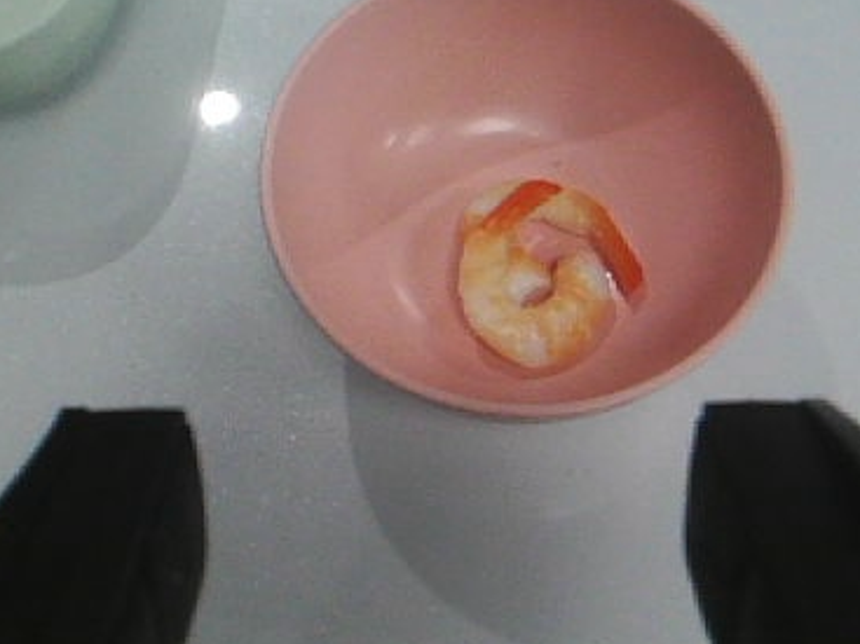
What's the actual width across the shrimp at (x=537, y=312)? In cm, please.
about 5.3 cm

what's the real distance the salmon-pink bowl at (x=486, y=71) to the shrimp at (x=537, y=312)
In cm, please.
about 7.4 cm

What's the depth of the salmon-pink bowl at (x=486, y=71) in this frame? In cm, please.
about 34.0 cm

